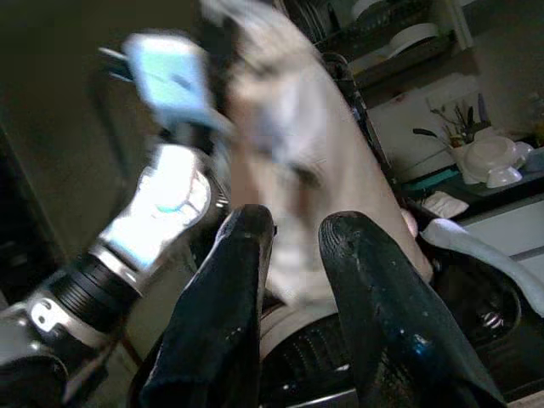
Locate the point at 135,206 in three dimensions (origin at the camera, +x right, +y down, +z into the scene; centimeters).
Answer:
(-10.6, 0.5, 26.8)

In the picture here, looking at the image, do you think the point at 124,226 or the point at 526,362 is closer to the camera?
the point at 124,226

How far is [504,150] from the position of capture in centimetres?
112.3

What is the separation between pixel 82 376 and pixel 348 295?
11.05 inches

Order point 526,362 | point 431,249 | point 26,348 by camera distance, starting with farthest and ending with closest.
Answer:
point 431,249
point 526,362
point 26,348

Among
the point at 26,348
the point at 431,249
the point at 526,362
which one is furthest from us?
the point at 431,249

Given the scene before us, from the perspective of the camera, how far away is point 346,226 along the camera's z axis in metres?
0.088

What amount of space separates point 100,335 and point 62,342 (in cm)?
2.5

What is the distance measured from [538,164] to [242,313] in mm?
1293

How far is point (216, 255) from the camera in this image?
0.072m

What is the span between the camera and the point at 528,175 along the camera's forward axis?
1.050 metres

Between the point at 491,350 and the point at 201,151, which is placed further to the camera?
the point at 491,350

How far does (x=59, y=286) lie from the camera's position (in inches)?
10.09

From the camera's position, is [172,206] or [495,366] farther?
[495,366]

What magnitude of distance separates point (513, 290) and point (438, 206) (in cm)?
73.7

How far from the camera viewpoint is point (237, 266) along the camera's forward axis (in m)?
0.068

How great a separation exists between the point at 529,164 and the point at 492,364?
928 mm

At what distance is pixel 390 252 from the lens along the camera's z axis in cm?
7.2

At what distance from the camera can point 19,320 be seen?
0.255 metres

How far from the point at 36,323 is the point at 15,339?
1.8cm

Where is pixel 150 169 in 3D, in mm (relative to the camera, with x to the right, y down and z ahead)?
(-94, -24, 269)

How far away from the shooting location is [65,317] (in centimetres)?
25.4

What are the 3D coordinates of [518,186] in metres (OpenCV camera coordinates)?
(0.740, -0.040, 1.024)
